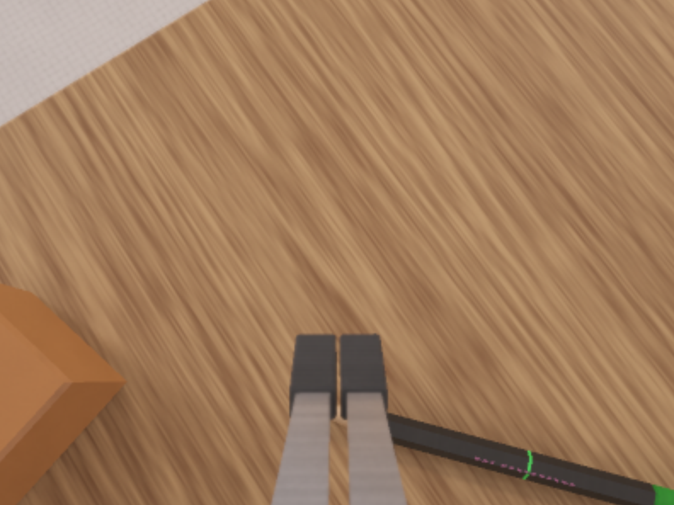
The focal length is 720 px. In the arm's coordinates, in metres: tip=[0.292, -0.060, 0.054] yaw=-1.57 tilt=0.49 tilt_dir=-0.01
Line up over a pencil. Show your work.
Pencil: pixel (538, 468)
Spot straight below the gripper: (336, 358)
Gap right in the image ~ 0.065 m
Gap up in the image ~ -0.035 m
Image right, in the arm's axes = (cos(yaw), sin(yaw)) = (cos(-1.57), sin(-1.57)) = (0.001, -1.000)
Image up, in the arm's axes = (-sin(yaw), cos(yaw)) = (1.000, 0.001)
Move = gap right * image right + gap up * image up = 0.065 * (0.001, -1.000) + (-0.035) * (1.000, 0.001) = (-0.035, -0.065) m
New position = tip + move = (0.292, -0.060) + (-0.035, -0.065) = (0.257, -0.125) m
Distance to move = sqrt((-0.035)**2 + (-0.065)**2) = 0.074 m
Lined up already (within 0.02 m)? 0.074 >= 0.02, so no
